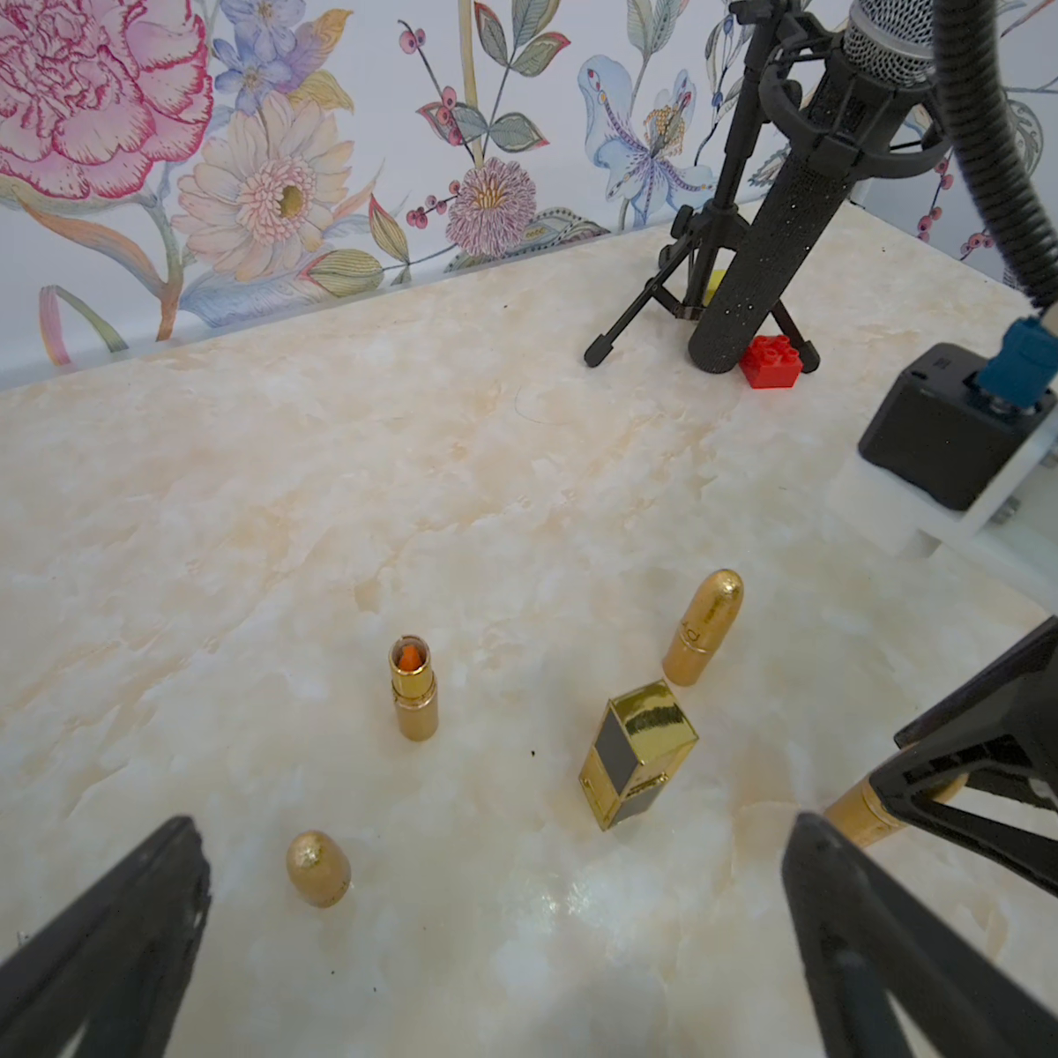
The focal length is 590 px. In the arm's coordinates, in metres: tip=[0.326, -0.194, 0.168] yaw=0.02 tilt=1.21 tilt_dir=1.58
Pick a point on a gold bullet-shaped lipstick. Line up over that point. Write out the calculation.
Gold bullet-shaped lipstick: pixel (409, 659)
Where the gripper would land: (480, 985)
Error right in the image ≈ -0.031 m
Error up in the image ≈ 0.092 m
Image right, in the arm's axes = (cos(yaw), sin(yaw)) = (cos(0.02), sin(0.02)) = (1.000, 0.020)
Image up, in the arm's axes = (-sin(yaw), cos(yaw)) = (-0.020, 1.000)
Move = error right · image right + error up · image up = -0.031 · (1.000, 0.020) + 0.092 · (-0.020, 1.000) = (-0.033, 0.091) m
New position = tip + move = (0.326, -0.194) + (-0.033, 0.091) = (0.293, -0.103) m
Length of the move = √((-0.033)² + 0.091²) = 0.097 m
Already lined up (within 0.02 m)? 0.097 ≥ 0.02, so no
